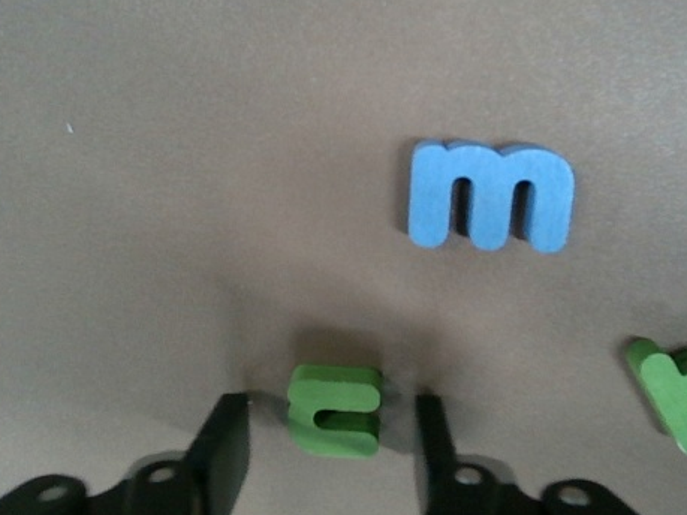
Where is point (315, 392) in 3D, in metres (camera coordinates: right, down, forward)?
(-0.007, 0.034, 0.151)

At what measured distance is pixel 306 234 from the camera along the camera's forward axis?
0.472 feet

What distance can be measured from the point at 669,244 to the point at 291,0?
0.10 m

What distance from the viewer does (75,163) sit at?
0.470ft

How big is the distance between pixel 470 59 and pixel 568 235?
48 mm

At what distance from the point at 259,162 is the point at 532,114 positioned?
0.06m

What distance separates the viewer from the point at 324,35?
127mm

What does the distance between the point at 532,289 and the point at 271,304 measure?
0.216ft

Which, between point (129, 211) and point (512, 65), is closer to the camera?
point (512, 65)

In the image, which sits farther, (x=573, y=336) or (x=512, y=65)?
(x=573, y=336)

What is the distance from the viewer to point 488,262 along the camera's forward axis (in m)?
0.14

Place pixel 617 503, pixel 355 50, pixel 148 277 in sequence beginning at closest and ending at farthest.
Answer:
pixel 617 503 → pixel 355 50 → pixel 148 277

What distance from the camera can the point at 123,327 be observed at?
0.517ft

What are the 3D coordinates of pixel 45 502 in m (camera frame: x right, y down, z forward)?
(-0.054, 0.044, 0.109)

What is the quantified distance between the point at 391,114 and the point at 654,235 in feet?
0.23

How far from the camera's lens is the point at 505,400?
0.15 metres

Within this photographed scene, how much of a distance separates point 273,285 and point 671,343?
10.2 cm

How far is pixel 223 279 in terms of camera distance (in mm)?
150

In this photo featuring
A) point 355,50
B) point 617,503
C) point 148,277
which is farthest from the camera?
point 148,277

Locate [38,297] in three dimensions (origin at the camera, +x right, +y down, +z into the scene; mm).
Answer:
(-81, 10, 157)

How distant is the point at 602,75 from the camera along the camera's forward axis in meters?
0.12

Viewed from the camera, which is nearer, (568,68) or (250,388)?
(568,68)

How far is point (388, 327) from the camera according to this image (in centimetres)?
15.0
